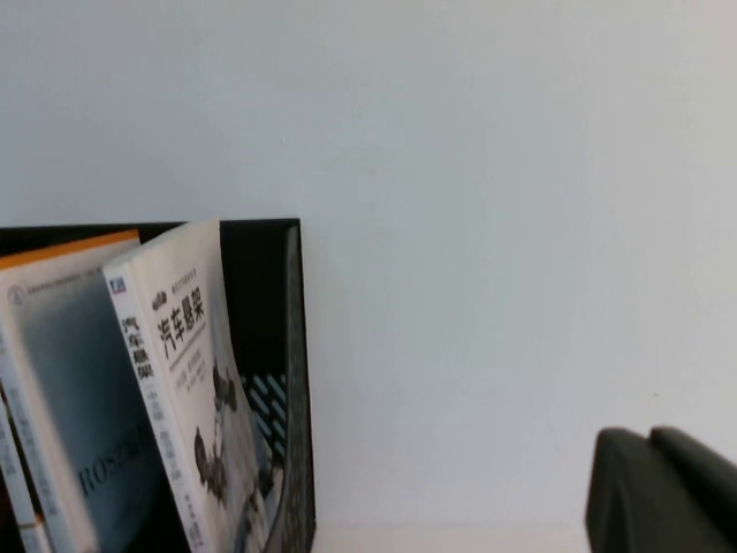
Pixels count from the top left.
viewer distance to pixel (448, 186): 55.5 centimetres.
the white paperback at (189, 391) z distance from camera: 44.7 centimetres.
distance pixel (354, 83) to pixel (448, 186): 10.8 centimetres.
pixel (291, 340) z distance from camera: 52.4 centimetres.
